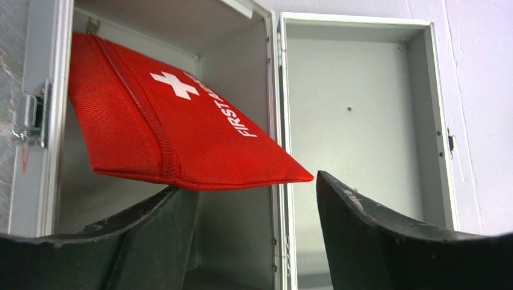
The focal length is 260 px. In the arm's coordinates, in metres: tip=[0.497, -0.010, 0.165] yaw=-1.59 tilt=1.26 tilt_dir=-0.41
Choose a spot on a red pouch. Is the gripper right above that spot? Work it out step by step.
Red pouch: pixel (168, 135)
Going straight down, the gripper lands at: (257, 178)
Offset right in the image: about -0.047 m
Offset up in the image: about 0.019 m
Image right, in the arm's axes = (cos(yaw), sin(yaw)) = (cos(-1.59), sin(-1.59)) = (-0.019, -1.000)
Image up, in the arm's axes = (-sin(yaw), cos(yaw)) = (1.000, -0.019)
Move = offset right * image right + offset up * image up = -0.047 * (-0.019, -1.000) + 0.019 * (1.000, -0.019) = (0.020, 0.047) m
Goal = tip + move = (0.497, -0.010) + (0.020, 0.047) = (0.517, 0.037) m
Distance to move = sqrt(0.020^2 + 0.047^2) = 0.051 m
Lined up (within 0.02 m)? 0.051 >= 0.02, so no
